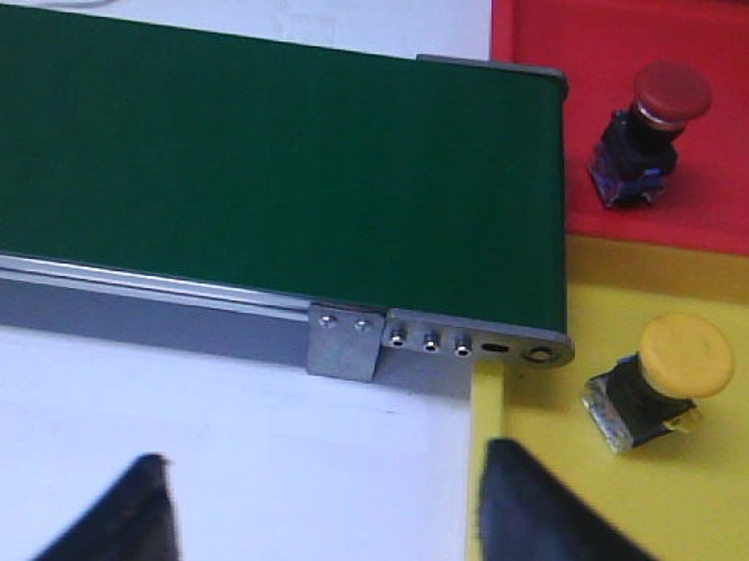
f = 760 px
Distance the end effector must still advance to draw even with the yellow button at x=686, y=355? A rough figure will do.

Roughly 19 centimeters.

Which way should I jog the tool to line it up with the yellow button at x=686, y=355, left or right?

The yellow button at x=686, y=355? right.

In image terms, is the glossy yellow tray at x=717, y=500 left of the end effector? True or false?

false

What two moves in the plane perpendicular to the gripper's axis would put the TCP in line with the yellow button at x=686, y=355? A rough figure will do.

Go 15 centimeters right and 6 centimeters down.

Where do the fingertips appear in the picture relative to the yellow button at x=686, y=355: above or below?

In the picture, the fingertips are below the yellow button at x=686, y=355.

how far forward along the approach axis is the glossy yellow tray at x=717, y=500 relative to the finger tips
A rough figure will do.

21 centimeters forward.

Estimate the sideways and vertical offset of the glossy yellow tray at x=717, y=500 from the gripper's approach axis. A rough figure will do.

It's 18 centimeters right and 14 centimeters down.

